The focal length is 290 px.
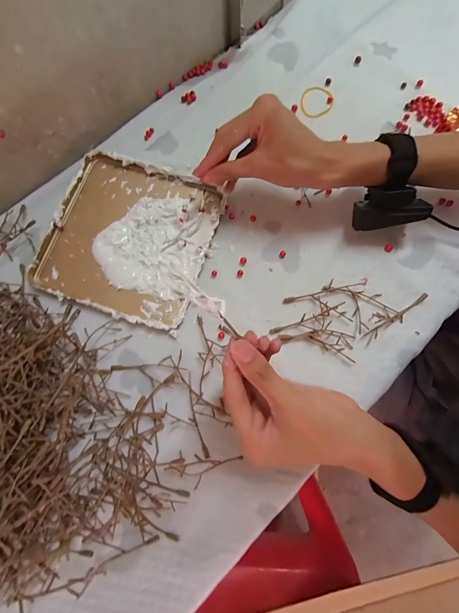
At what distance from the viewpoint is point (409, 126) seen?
1.240 feet

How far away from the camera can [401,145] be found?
0.279 m

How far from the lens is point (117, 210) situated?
1.178 ft

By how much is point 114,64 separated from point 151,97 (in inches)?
2.87

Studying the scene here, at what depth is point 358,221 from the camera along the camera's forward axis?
0.312 metres

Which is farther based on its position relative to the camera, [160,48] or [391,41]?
[391,41]

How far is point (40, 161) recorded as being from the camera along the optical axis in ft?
1.197

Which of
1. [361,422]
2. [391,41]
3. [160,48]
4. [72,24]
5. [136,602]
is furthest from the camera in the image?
[391,41]

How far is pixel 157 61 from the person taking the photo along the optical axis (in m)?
0.387

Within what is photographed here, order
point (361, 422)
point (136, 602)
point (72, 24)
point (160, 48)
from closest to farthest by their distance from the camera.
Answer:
point (361, 422) < point (136, 602) < point (72, 24) < point (160, 48)

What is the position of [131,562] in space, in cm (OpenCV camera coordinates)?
(-9.0, 23.4, 26.4)

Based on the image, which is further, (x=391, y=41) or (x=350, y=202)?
(x=391, y=41)

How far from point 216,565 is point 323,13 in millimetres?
730

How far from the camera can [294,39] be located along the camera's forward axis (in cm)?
41.9

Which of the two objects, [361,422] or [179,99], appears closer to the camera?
[361,422]

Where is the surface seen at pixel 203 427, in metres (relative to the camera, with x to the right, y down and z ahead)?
(-0.027, 0.124, 0.295)

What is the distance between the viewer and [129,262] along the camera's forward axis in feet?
1.123

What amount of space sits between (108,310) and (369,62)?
492 millimetres

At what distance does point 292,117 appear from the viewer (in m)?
0.268

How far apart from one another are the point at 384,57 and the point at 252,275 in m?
0.387

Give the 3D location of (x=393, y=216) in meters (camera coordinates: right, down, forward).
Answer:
(0.171, -0.093, 0.301)

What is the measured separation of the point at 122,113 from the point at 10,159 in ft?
0.508

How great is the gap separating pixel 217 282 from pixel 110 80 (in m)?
0.279
